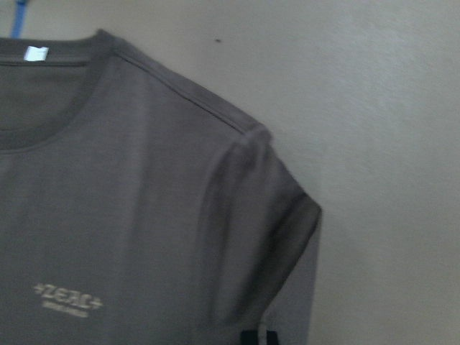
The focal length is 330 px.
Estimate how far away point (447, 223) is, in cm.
21.6
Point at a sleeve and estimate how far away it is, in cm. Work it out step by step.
Position in the image: (257, 242)
Edges: (199, 231), (317, 243)
Size in pixels = sqrt((317 - 199)^2 + (243 - 231)^2) = 119 px
Physical size: about 8.2 cm
Distance from the camera = focal length * physical size / size in pixels = 330 * 8.2 / 119 = 22.7 cm
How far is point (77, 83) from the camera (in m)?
0.276
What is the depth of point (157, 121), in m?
0.259
